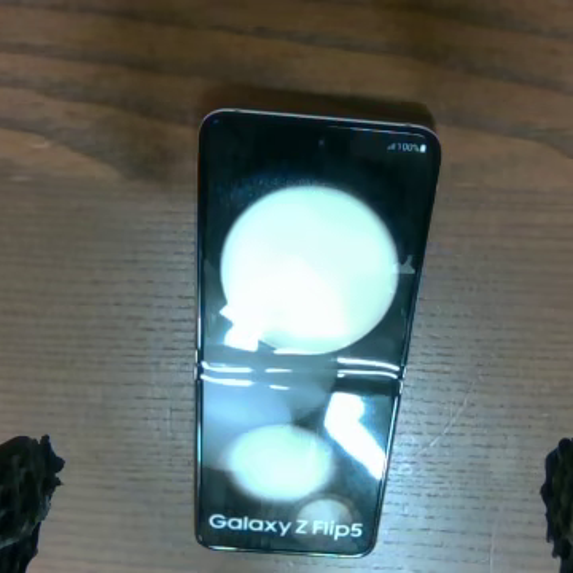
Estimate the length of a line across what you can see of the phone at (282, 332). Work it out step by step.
True size ≈ 6.9 cm
Edges: (197, 328), (408, 339)
Size in pixels = √((408 - 197)² + (339 - 328)²) = 211 px
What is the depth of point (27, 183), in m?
0.160
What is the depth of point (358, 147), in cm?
14.9
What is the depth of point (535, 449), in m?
0.192
